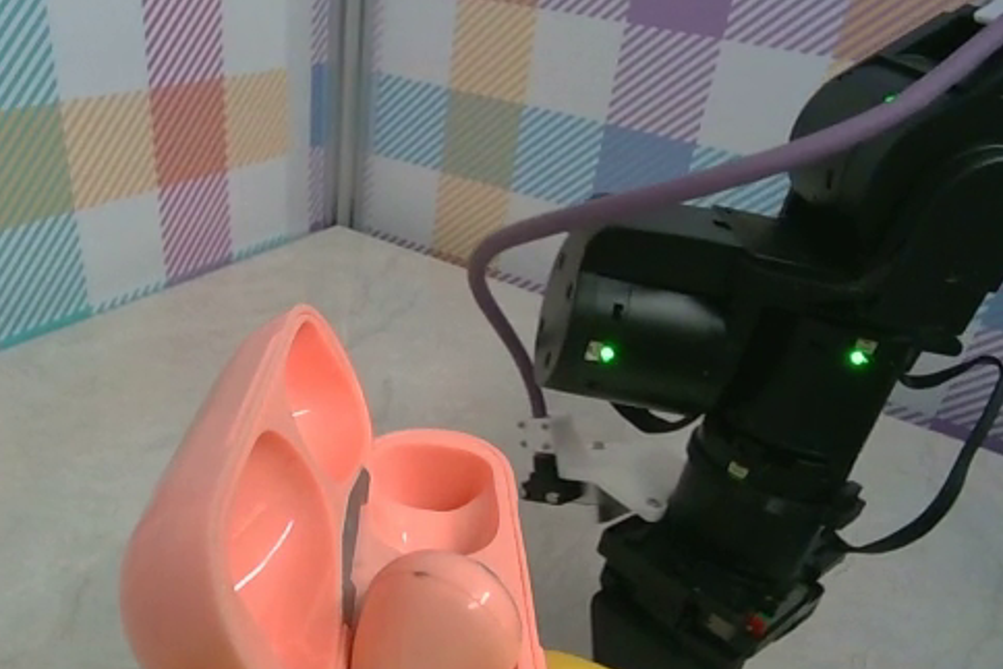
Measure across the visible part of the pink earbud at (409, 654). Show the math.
Physical size ≈ 1.4 cm
Edges: (352, 649), (515, 664)
Size in the image = √((515 - 352)² + (664 - 649)²) = 164 px
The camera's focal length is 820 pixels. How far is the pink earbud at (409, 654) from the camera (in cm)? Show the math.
Depth = focal length × physical size / size in the image = 820 × 1.4 / 164 = 7.0 cm
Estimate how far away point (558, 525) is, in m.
0.51
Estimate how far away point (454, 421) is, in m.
0.60
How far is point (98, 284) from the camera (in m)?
0.72
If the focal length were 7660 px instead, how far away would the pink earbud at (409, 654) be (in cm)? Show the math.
Depth = focal length × physical size / size in the image = 7660 × 1.4 / 164 = 65.4 cm
